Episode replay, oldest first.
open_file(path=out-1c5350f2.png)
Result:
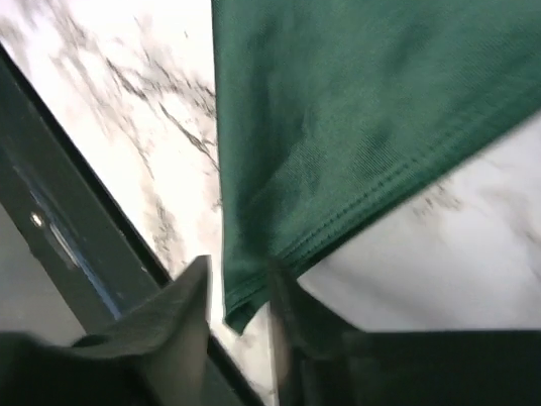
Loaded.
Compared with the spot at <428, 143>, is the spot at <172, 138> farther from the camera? Yes.
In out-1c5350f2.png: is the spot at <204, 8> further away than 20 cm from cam No.
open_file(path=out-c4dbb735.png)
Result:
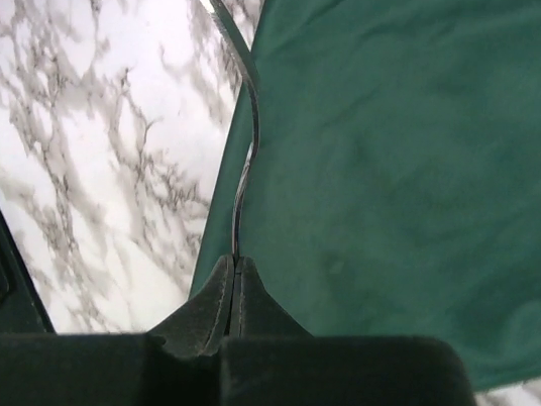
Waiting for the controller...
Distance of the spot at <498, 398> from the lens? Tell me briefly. The depth is 22.5 cm.
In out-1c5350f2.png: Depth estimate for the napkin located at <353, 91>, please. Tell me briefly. It's about 12.3 cm away.
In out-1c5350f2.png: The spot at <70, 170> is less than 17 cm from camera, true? No.
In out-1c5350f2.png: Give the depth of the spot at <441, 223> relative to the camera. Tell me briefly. That's 12.5 cm.
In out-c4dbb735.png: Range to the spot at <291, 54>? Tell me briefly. 26.2 cm or so.
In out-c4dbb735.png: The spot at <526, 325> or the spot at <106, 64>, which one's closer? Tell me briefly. The spot at <526, 325> is nearer the lens.
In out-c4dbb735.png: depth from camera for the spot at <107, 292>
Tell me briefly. I'd say 34.7 cm.
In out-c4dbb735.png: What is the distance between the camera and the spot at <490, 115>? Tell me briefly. 22.1 cm or so.
